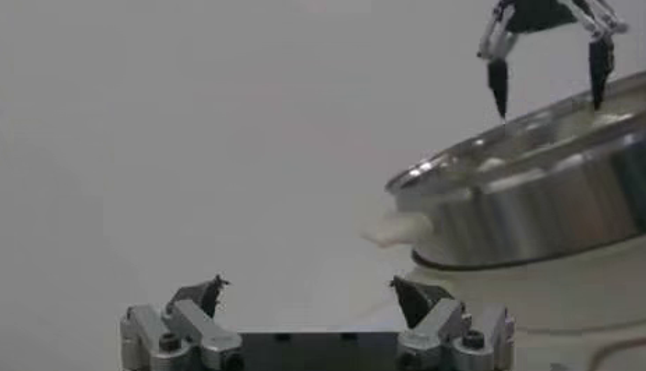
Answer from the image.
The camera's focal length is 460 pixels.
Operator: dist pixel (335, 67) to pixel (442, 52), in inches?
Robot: roughly 7.5 in
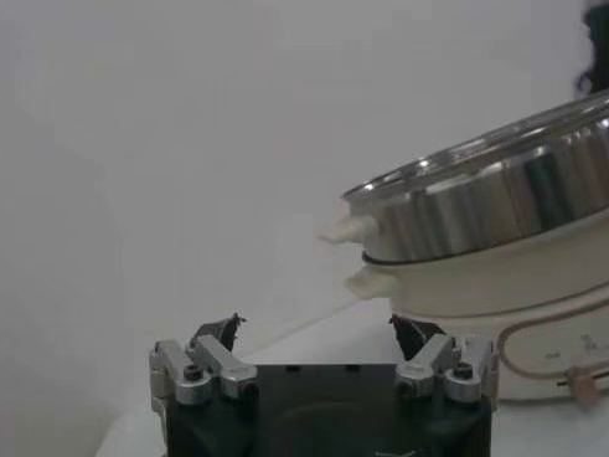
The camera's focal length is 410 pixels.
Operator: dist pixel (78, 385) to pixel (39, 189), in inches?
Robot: roughly 12.1 in
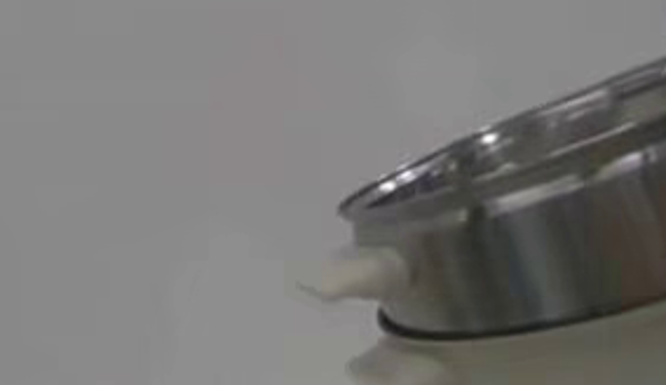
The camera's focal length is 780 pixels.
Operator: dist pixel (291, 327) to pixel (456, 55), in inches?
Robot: roughly 12.7 in
